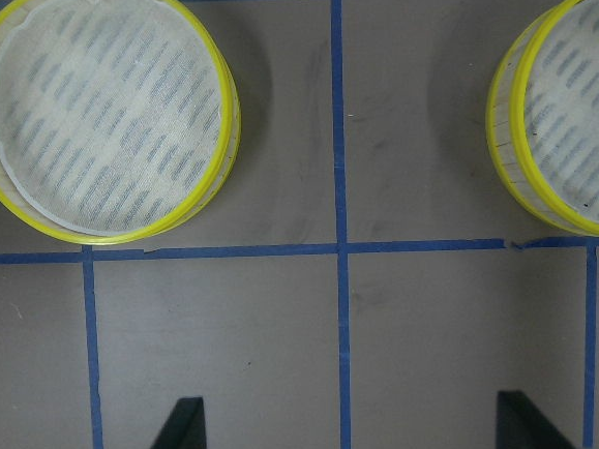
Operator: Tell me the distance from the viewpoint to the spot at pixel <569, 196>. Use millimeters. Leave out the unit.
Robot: 403
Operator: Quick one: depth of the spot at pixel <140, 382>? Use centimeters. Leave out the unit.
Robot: 46.8
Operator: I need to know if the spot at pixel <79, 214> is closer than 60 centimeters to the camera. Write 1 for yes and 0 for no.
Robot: 1
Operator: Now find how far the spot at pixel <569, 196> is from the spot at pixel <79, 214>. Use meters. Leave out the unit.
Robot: 0.421
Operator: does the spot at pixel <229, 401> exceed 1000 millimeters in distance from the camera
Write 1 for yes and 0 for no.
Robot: 0
